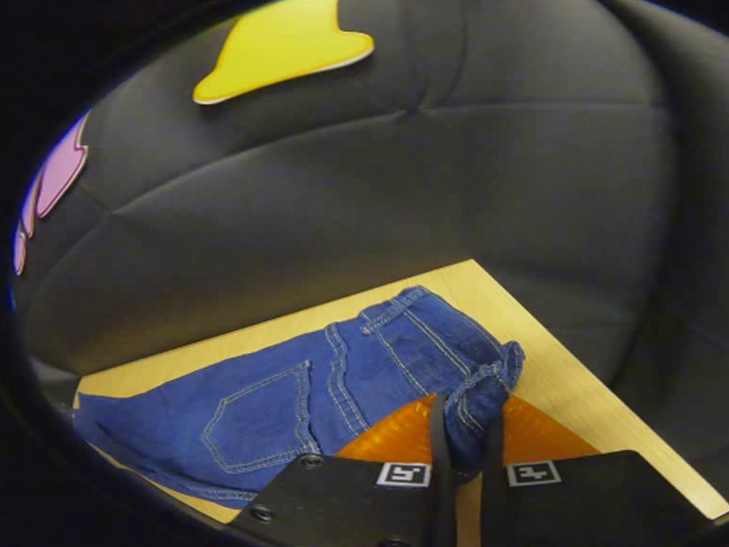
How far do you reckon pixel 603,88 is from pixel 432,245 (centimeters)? Roughly 28.7 cm
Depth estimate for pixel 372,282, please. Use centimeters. Roughly 33.3 cm
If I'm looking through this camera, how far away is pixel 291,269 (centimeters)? Roughly 31.4 cm
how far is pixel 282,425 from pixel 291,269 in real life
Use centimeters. Roughly 18.2 cm
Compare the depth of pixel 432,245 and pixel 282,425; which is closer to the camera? Pixel 282,425
